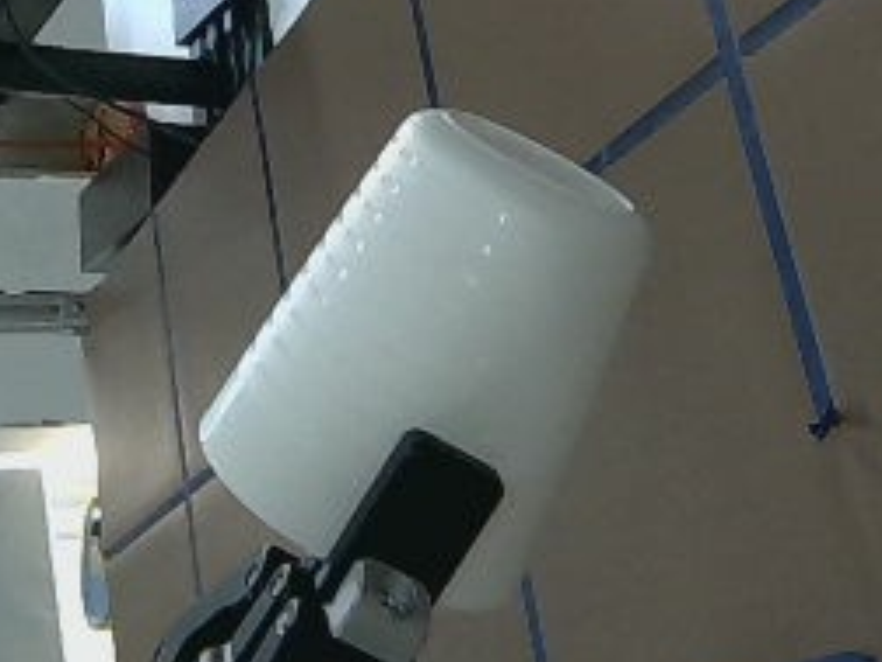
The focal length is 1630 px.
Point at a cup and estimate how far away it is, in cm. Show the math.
Position in the image: (428, 327)
Edge pixels: (352, 514), (514, 133)
Span in the image = sqrt((514 - 352)^2 + (514 - 133)^2) = 414 px
Actual span: about 8.5 cm
Distance = focal length * actual span / span in the image = 1630 * 8.5 / 414 = 33.5 cm
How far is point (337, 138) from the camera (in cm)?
101.7
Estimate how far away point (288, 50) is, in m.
1.097
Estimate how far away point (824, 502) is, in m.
0.614
